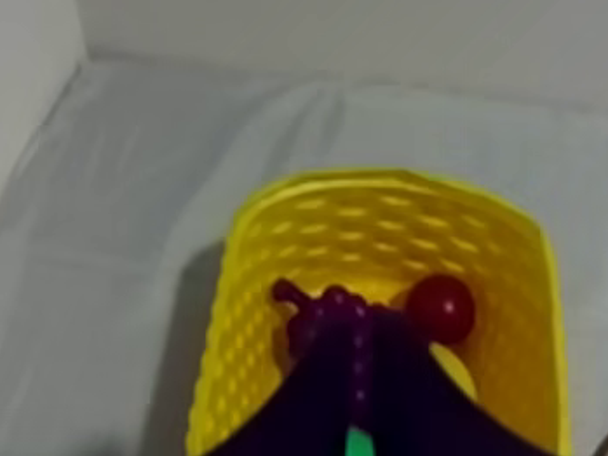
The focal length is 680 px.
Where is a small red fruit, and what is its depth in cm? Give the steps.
Pixel: (439, 308)
Opposite edges: (417, 282), (470, 335)
Span in the image = √((470 − 417)² + (335 − 282)²) = 75 px
Actual span ≈ 5.2 cm
Depth = focal length × actual span / span in the image = 680 × 5.2 / 75 = 47.1 cm
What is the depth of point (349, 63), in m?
0.657
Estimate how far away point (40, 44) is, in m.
0.591
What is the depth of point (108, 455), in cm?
41.5
